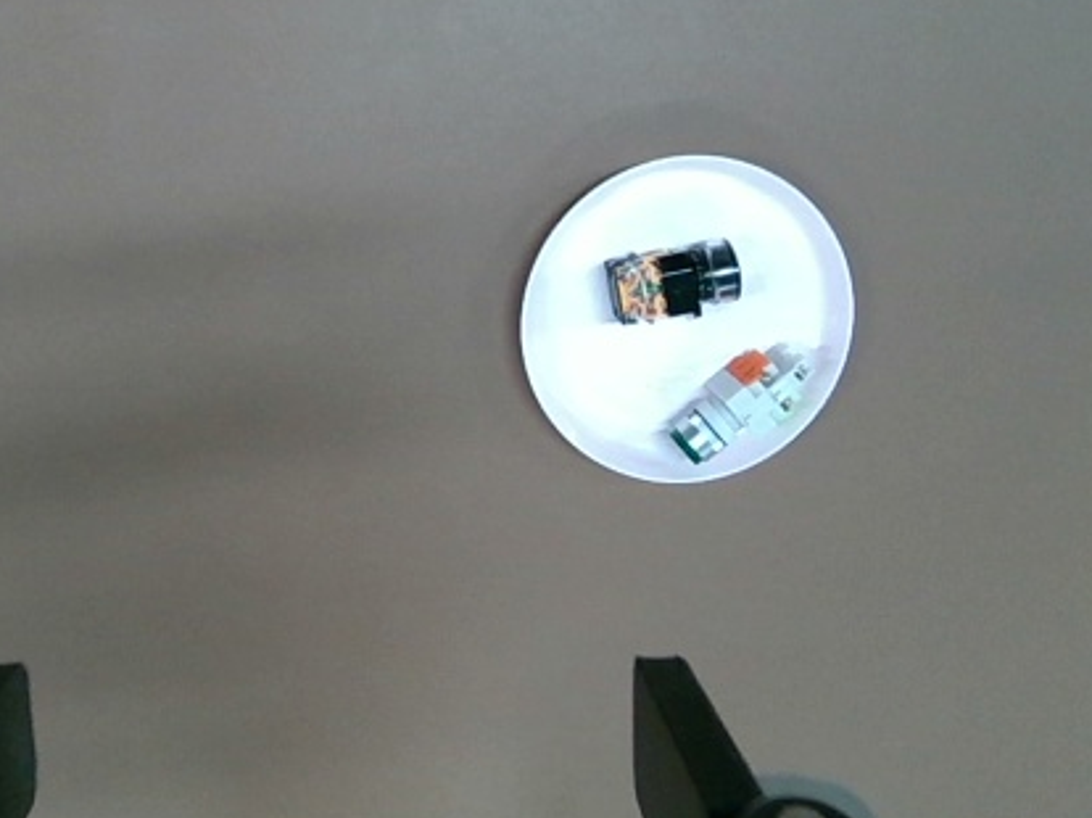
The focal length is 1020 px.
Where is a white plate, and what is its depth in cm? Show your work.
Pixel: (613, 383)
Opposite edges: (567, 438), (806, 199)
Size in pixels = √((806 − 567)² + (438 − 199)²) = 338 px
Physical size ≈ 18.5 cm
Distance = focal length × physical size ÷ size in pixels = 1020 × 18.5 ÷ 338 = 55.8 cm
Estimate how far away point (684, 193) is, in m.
0.56
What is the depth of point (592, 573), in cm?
60.7
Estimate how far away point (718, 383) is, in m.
0.57
